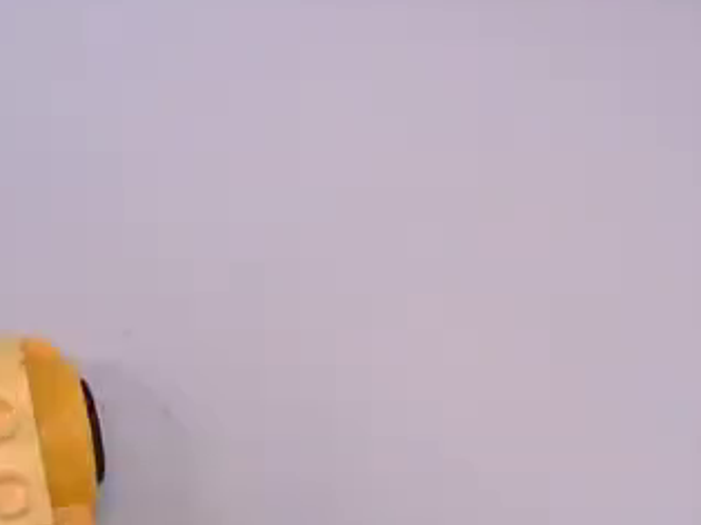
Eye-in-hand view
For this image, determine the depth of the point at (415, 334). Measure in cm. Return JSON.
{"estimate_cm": 27.3}
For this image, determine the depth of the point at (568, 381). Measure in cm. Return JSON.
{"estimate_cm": 28.7}
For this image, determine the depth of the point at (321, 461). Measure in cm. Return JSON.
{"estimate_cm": 24.5}
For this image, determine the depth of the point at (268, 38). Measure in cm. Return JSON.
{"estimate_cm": 30.0}
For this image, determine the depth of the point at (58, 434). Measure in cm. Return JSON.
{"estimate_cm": 19.4}
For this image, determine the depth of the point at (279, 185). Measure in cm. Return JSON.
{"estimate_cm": 27.8}
